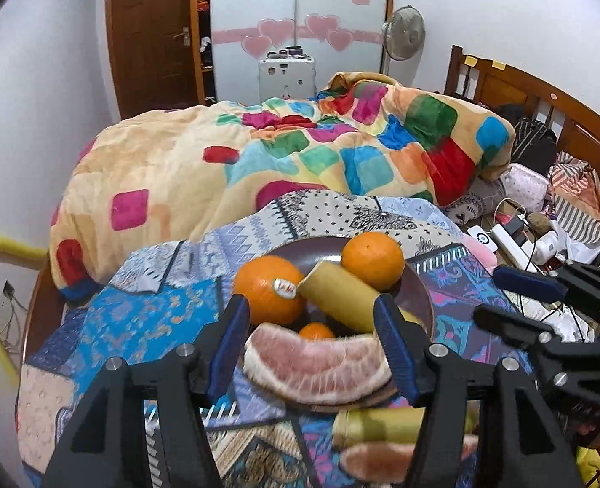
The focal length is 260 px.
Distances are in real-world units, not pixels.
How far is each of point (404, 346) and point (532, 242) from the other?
0.702 metres

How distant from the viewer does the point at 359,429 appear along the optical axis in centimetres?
13.9

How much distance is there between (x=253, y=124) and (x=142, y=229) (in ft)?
1.736

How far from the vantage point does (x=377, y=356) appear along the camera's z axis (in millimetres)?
172

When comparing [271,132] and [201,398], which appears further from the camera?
[271,132]

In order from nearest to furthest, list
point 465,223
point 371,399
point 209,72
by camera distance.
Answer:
1. point 371,399
2. point 465,223
3. point 209,72

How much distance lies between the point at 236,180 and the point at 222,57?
1.641m

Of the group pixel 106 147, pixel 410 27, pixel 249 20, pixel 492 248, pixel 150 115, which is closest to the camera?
pixel 106 147

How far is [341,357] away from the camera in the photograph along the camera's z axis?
0.172m

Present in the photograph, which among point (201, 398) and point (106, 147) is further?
point (106, 147)

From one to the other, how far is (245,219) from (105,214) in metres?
0.320

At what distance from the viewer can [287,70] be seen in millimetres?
1340

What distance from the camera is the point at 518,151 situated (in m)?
0.705

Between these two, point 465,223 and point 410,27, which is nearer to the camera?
point 465,223

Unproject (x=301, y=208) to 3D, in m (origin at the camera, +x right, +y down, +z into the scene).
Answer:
(0.002, -0.056, 0.403)

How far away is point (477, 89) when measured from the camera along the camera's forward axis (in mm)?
1023

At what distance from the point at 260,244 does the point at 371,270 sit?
0.208 m

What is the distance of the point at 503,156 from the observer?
53.0cm

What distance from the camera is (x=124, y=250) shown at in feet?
1.360

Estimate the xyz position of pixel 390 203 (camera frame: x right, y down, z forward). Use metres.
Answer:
(0.182, -0.081, 0.495)

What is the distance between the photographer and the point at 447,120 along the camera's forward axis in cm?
52.7

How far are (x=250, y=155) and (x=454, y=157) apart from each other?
475 mm

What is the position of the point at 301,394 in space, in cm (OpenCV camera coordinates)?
(0.0, 10.7, 16.1)
